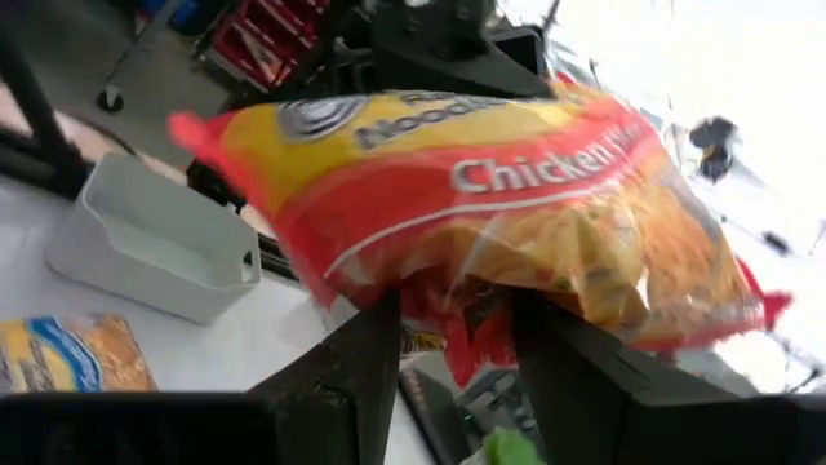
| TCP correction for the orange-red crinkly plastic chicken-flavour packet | Left: 2 millimetres / up: 30 millimetres. |
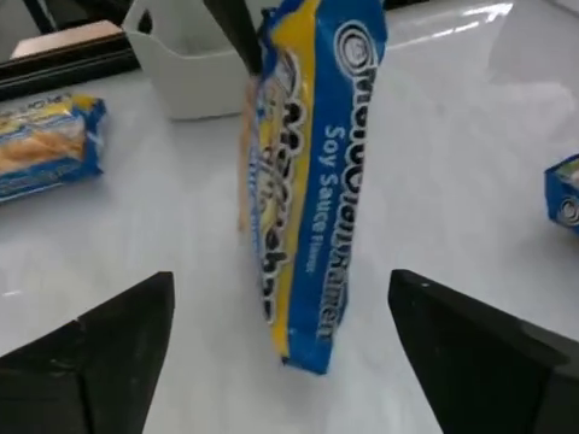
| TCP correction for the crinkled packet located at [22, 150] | Left: 172 millimetres / up: 4 millimetres. |
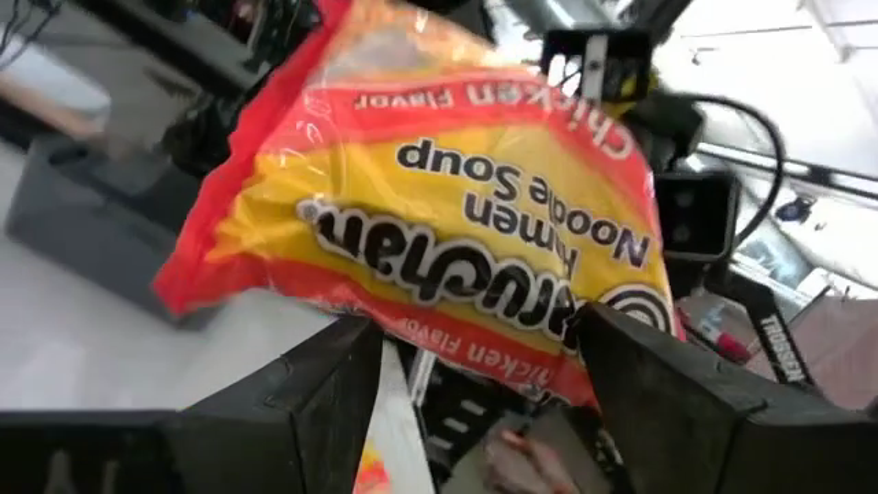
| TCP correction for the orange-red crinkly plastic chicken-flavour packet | Left: 14 millimetres / up: 34 millimetres. |
